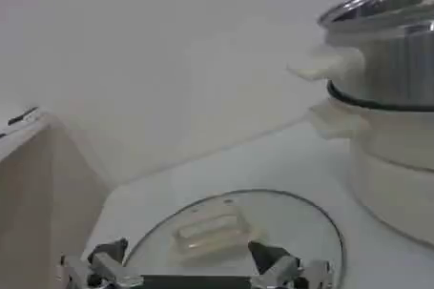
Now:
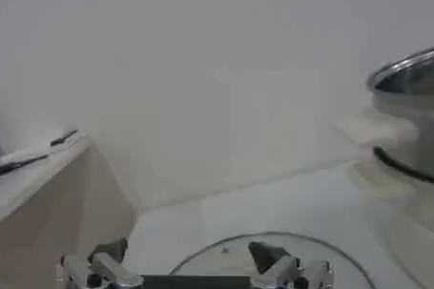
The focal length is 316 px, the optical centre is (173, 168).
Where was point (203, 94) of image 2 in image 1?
[164, 59]
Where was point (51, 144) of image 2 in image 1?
[9, 123]
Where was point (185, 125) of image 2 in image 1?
[149, 93]
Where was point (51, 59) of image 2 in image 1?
out of view
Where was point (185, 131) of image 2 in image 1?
[149, 99]
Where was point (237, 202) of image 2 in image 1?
[207, 167]
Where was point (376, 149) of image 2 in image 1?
[330, 87]
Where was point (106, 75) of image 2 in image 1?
[61, 46]
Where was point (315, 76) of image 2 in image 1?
[275, 32]
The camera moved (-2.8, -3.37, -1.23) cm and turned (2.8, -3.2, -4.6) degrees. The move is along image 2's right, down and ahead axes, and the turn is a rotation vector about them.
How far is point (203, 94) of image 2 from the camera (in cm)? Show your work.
Match in image 1: (164, 59)
Lens distortion: small
With the camera's turn undone = (164, 59) rotated by (-2.8, 3.2, 4.6) degrees = (190, 76)
Parallax in y = 76 - 94 = -18 px
Pixels from centre = 76 - 168 = -92 px
Depth = (focal length * move down - pixels from centre * move ahead) / parallax = (316 * (-3.37) - (-92) * (-1.23)) / (-18) = (-1064.92 - 113.16) / (-18) = -1178.08 / (-18) = 65.4 cm
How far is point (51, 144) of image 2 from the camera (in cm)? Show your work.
Match in image 1: (9, 123)
Lens distortion: small
With the camera's turn undone = (9, 123) rotated by (-2.8, 3.2, 4.6) degrees = (35, 128)
Parallax in x = 35 - 51 = -16 px
Pixels from centre = 35 - 173 = -138 px
Depth = (focal length * move right - pixels from centre * move ahead) / parallax = (316 * (-2.8) - (-138) * (-1.23)) / (-16) = (-884.8 - 169.74) / (-16) = -1054.54 / (-16) = 65.9 cm
